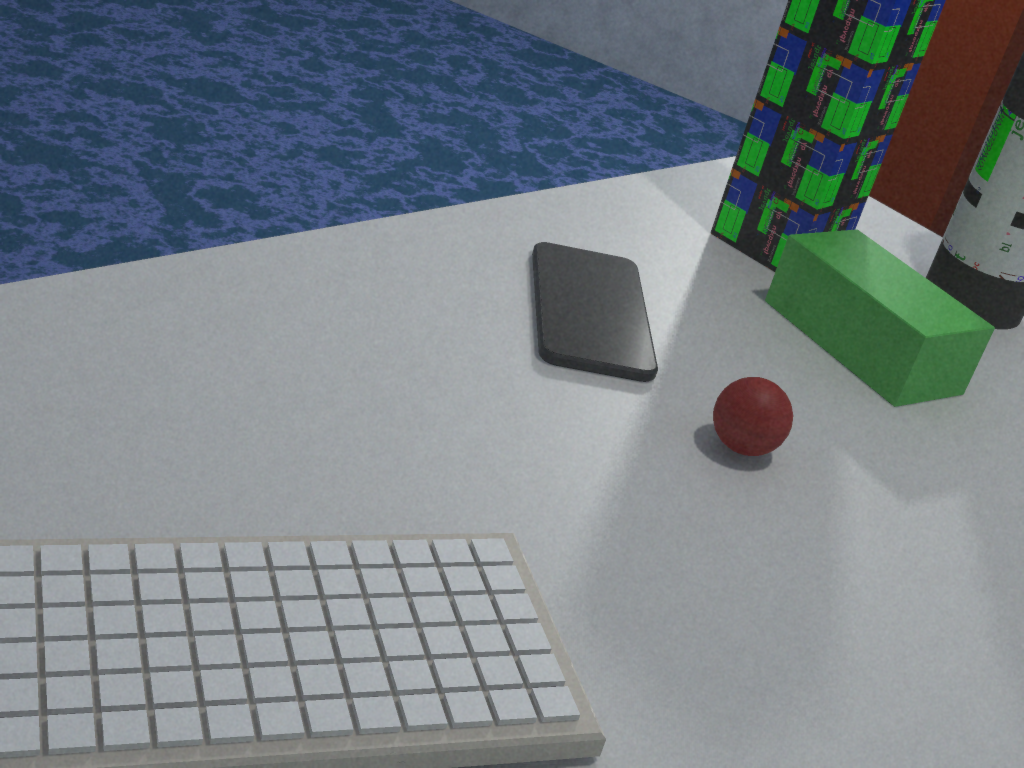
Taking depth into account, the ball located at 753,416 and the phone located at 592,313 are 15.3 cm apart.
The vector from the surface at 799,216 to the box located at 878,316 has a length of 13.1 cm.
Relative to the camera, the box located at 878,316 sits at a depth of 89.4 cm.
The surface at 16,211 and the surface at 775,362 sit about 165.2 cm from each other.
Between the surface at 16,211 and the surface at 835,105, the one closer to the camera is the surface at 835,105.
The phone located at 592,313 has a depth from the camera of 88.9 cm.
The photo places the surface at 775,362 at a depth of 90.7 cm.
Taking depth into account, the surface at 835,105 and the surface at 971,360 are 19.6 cm apart.
